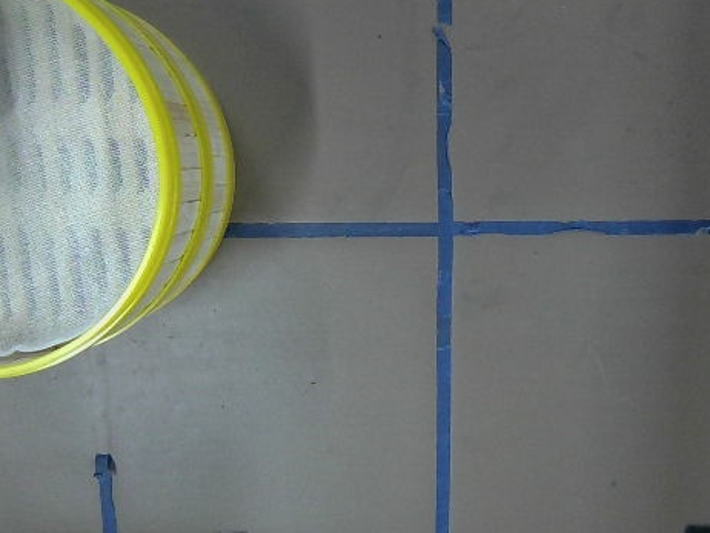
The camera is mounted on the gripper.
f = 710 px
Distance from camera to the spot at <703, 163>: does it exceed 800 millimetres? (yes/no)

no

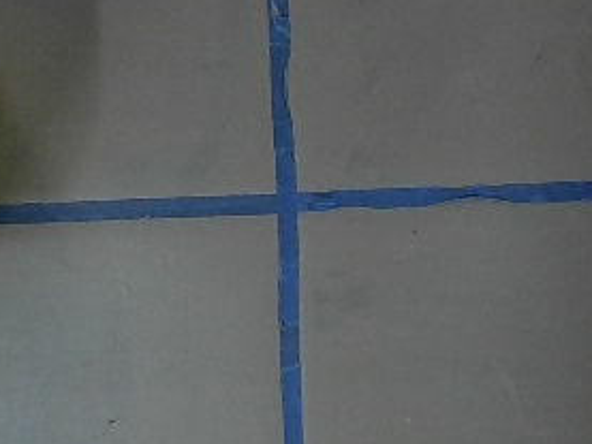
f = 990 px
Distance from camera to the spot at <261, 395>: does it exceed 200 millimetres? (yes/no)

yes

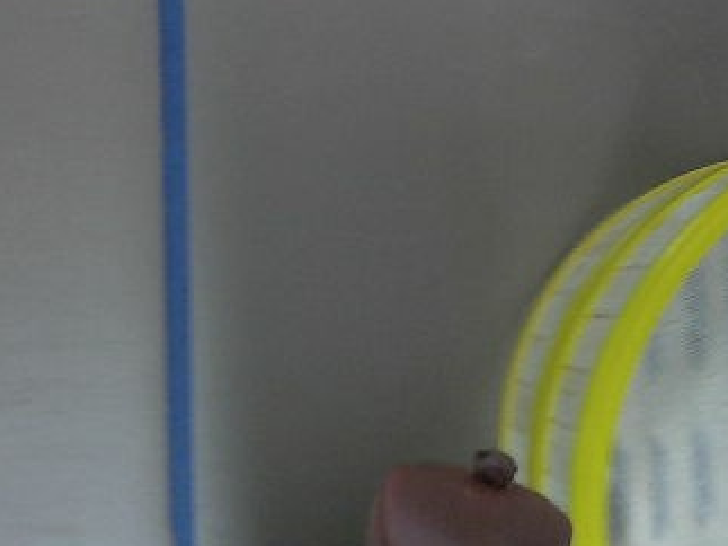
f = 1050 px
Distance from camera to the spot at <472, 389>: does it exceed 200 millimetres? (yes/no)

yes

